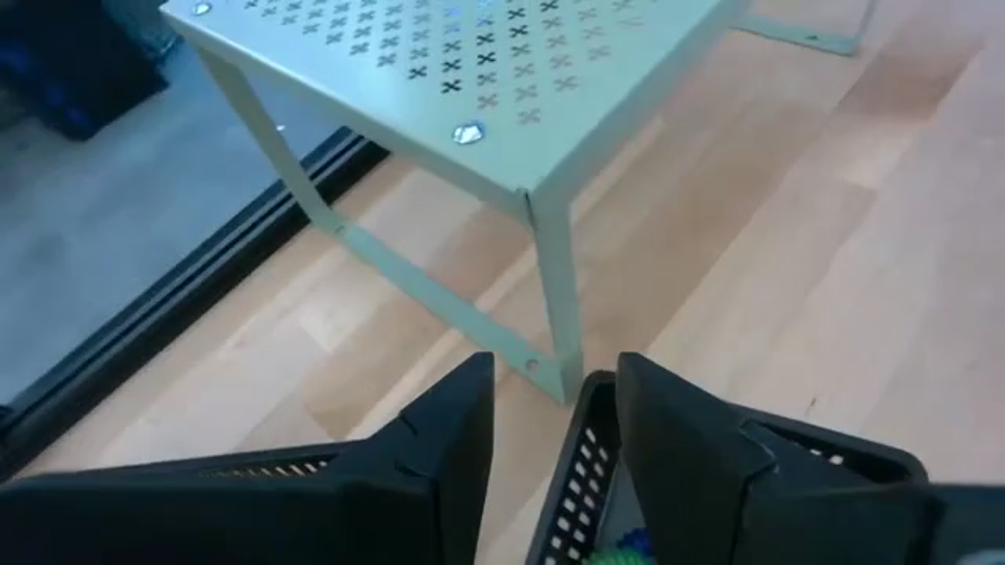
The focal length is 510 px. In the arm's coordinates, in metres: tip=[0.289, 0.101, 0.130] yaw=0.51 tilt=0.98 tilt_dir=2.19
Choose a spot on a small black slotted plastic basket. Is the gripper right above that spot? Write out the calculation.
Small black slotted plastic basket: pixel (591, 512)
Going straight down, the gripper lands at: (580, 490)
Offset right in the picture ≈ 0.003 m
Offset up in the picture ≈ -0.003 m
Picture right, in the arm's axes = (cos(yaw), sin(yaw)) = (cos(0.51), sin(0.51)) = (0.873, 0.488)
Picture up, in the arm's axes = (-sin(yaw), cos(yaw)) = (-0.488, 0.873)
Move = offset right × picture right + offset up × picture up = 0.003 × (0.873, 0.488) + (-0.003) × (-0.488, 0.873) = (0.004, -0.001) m
Target = tip + move = (0.289, 0.101) + (0.004, -0.001) = (0.293, 0.100) m
Length of the move = √(0.004² + (-0.001)²) = 0.004 m
Lined up (within 0.02 m)? 0.004 < 0.02, so yes
